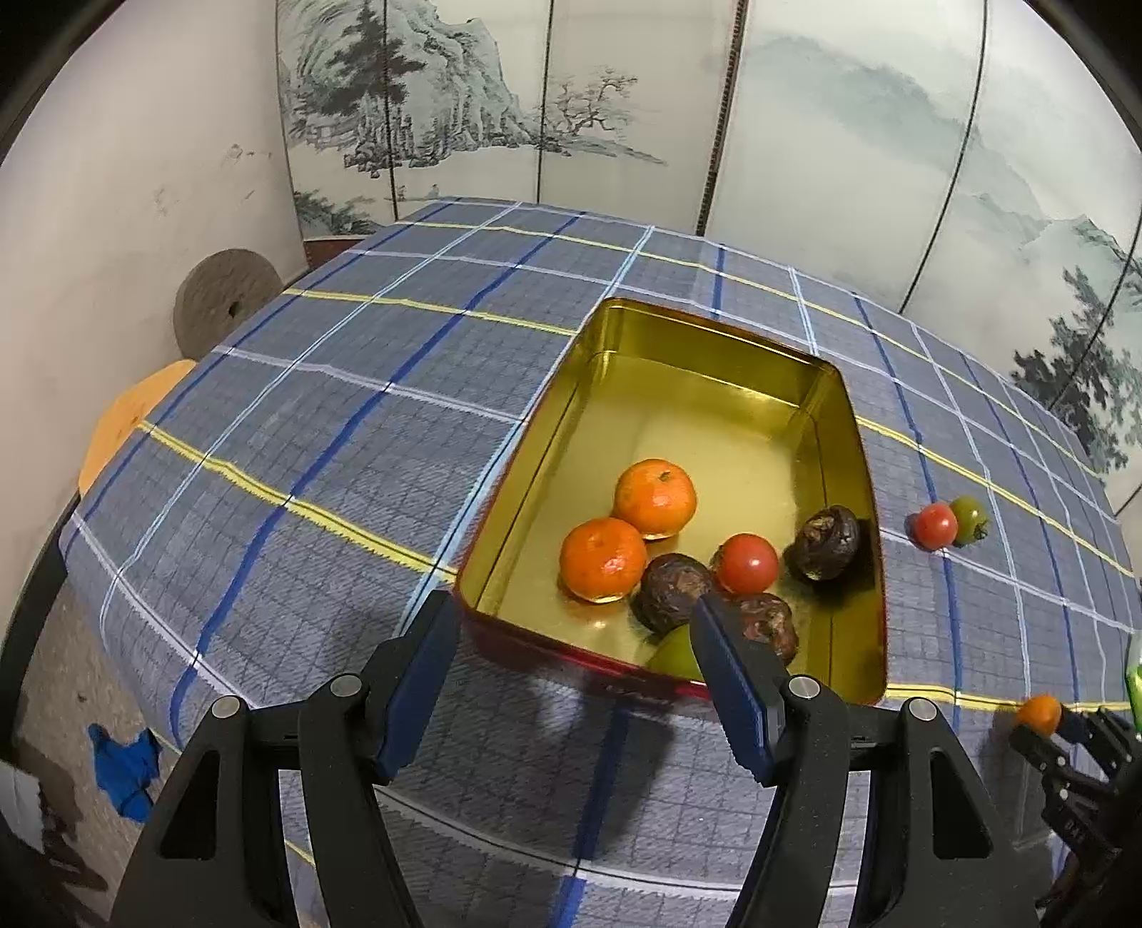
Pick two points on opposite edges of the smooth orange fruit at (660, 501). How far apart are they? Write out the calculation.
True size ≈ 3.9 cm
Opposite edges: (623, 472), (687, 522)
Size in pixels = sqrt((687 - 623)^2 + (522 - 472)^2) = 81 px
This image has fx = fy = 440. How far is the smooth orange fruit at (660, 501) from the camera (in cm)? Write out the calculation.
Depth = focal length * true size / size in pixels = 440 * 3.9 / 81 = 21.2 cm
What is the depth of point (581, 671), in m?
0.147
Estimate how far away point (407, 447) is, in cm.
24.9
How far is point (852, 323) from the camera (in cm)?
42.4
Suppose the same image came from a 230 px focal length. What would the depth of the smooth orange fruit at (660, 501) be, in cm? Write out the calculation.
Depth = focal length * true size / size in pixels = 230 * 3.9 / 81 = 11.1 cm
